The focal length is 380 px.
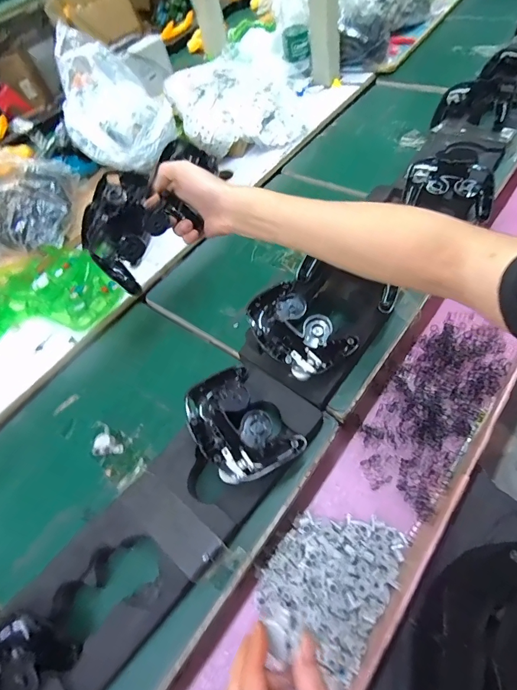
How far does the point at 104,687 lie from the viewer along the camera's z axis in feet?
1.15

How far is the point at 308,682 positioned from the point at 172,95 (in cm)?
99.0

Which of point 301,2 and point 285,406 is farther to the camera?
point 301,2

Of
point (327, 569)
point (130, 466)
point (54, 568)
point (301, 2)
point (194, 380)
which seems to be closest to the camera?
point (54, 568)

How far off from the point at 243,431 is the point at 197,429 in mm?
58

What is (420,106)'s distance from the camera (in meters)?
0.90

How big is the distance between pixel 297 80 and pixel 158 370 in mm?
851

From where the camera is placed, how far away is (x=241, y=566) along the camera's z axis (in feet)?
1.32

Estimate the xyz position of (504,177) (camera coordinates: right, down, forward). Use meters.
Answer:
(0.439, -0.298, 0.682)

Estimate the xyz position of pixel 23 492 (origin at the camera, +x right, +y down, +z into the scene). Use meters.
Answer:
(-0.305, 0.192, 0.492)

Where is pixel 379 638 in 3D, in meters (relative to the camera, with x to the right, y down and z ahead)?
(0.127, 0.309, 0.399)

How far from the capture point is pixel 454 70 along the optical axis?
3.052 ft

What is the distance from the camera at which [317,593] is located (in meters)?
0.43

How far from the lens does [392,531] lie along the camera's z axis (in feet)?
1.56

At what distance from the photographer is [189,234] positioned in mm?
500

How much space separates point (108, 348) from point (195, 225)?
0.25m

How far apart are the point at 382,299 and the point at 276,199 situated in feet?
0.65

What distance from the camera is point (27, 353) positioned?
2.064 feet

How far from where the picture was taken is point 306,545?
46.2cm

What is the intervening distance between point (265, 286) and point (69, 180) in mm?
493

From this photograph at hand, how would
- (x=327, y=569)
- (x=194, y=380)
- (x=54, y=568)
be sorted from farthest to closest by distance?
(x=194, y=380), (x=327, y=569), (x=54, y=568)

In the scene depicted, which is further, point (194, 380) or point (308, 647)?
point (194, 380)

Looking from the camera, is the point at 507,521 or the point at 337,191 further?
the point at 337,191
